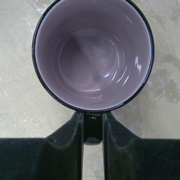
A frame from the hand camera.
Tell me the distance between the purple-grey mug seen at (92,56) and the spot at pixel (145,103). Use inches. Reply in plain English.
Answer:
5.2 inches
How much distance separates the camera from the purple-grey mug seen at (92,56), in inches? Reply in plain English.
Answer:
6.2 inches from the camera.
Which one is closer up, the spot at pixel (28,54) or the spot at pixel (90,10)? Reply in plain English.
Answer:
The spot at pixel (90,10) is closest.
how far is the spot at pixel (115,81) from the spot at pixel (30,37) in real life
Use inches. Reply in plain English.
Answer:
approx 6.1 inches
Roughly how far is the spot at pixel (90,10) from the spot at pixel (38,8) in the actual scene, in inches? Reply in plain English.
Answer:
Somewhere around 5.4 inches.
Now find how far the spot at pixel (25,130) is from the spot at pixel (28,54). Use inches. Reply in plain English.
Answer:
Looks like 4.4 inches.
